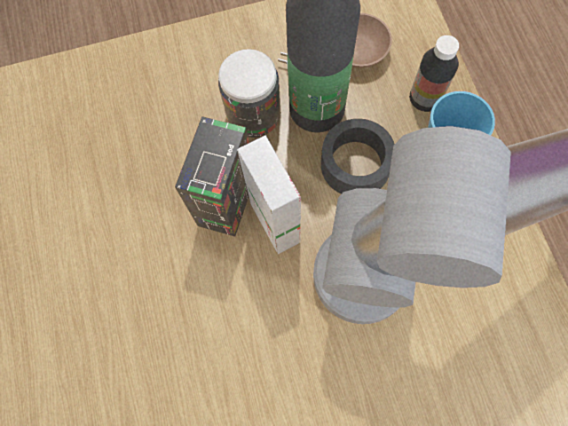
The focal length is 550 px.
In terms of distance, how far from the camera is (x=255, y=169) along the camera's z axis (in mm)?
627

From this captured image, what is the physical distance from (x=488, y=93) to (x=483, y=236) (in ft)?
4.063

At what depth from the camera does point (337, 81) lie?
2.379 ft

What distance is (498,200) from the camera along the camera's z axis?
1.468 feet

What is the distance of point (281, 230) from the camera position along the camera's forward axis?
0.695 m

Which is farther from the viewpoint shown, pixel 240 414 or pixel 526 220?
pixel 240 414

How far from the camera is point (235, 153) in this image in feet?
2.197

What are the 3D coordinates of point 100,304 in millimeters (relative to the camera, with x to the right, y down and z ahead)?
(-257, 129, 774)

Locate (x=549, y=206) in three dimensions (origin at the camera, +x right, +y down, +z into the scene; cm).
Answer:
(24.1, -0.6, 50.0)

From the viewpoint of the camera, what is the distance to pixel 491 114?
2.394ft

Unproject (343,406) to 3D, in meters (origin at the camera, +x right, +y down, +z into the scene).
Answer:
(0.077, 0.254, 0.722)

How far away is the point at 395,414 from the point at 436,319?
13.8 centimetres

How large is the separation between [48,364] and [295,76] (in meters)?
0.512

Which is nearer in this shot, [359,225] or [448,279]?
[448,279]

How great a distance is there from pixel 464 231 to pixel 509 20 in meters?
1.423

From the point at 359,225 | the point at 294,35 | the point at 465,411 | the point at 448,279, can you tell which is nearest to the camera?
the point at 448,279

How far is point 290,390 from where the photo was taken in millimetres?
731

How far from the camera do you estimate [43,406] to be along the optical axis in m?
0.733

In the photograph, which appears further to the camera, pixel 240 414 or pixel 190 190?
pixel 240 414

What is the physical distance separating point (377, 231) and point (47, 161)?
562 mm

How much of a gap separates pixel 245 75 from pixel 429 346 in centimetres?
44.4

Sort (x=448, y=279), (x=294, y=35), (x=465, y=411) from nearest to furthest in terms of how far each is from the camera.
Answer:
(x=448, y=279) < (x=294, y=35) < (x=465, y=411)

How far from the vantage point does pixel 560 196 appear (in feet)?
1.653
